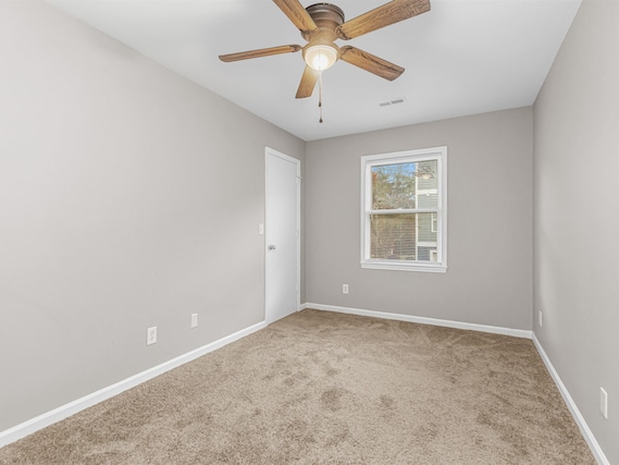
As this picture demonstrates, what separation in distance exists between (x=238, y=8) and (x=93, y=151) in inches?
51.9

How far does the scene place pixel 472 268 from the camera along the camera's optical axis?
3976mm

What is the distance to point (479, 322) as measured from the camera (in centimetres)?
394

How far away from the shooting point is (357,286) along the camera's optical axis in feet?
15.1

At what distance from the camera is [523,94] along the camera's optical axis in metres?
3.37

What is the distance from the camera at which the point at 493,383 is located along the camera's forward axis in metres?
2.58

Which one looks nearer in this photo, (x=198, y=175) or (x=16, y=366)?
(x=16, y=366)

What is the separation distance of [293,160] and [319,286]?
182 centimetres

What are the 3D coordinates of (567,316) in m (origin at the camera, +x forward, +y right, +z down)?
(2.32, 1.71, 0.56)

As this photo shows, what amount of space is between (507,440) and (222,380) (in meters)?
1.87

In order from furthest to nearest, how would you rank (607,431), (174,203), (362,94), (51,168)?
(362,94) > (174,203) > (51,168) > (607,431)

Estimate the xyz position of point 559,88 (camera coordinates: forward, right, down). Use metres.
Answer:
(2.54, 1.82, -1.05)

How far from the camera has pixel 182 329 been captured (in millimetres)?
2876

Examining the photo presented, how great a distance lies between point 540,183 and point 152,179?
346 cm

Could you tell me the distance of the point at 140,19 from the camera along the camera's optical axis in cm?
211

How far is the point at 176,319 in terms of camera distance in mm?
2826

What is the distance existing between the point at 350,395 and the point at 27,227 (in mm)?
2283

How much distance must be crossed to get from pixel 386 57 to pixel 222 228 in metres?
2.08

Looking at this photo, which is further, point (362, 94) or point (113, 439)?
point (362, 94)

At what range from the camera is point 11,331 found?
1.80 meters

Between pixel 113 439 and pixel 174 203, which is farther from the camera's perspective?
pixel 174 203

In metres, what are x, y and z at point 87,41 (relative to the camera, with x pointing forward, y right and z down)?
(2.16, -1.46, -1.25)

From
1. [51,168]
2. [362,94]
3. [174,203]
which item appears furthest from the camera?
[362,94]
